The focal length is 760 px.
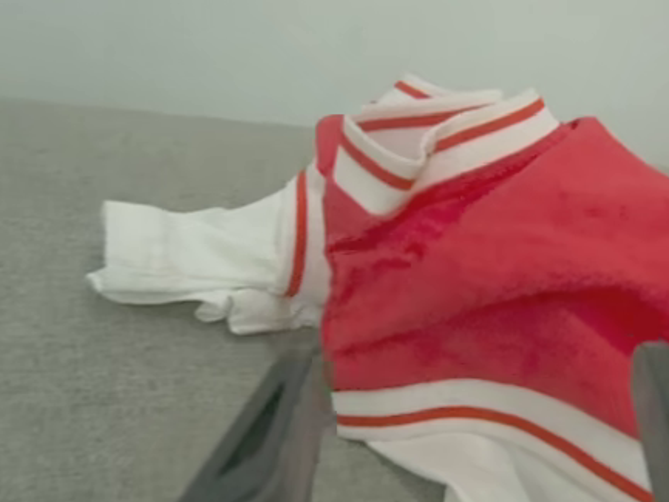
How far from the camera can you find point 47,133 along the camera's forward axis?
0.324 meters

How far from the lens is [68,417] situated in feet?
0.646

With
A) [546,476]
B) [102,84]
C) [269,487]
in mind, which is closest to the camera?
[269,487]

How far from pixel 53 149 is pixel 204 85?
27.0 cm

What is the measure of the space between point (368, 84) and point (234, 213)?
0.382 meters

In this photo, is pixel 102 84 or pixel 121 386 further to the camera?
pixel 102 84

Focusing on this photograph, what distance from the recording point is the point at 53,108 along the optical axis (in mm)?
346

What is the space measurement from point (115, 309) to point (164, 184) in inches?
3.26

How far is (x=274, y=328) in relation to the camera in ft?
0.768

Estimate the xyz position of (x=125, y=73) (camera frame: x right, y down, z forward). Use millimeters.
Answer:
(-141, -122, 551)

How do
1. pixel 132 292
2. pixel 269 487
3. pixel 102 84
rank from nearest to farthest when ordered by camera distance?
pixel 269 487 → pixel 132 292 → pixel 102 84

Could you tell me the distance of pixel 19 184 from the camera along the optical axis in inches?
11.11

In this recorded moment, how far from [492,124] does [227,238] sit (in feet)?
0.276

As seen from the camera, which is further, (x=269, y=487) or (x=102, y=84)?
(x=102, y=84)

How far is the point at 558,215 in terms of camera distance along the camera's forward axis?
0.185 m

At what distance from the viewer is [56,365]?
0.691 feet

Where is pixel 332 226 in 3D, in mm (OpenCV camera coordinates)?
(0, -6, 192)

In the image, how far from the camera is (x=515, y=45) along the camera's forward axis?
0.616 metres

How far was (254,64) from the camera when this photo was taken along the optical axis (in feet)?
1.873

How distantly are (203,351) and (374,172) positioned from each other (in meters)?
0.075

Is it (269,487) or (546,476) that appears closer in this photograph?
(269,487)

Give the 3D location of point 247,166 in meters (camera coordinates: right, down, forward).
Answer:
(-0.036, -0.036, 0.333)
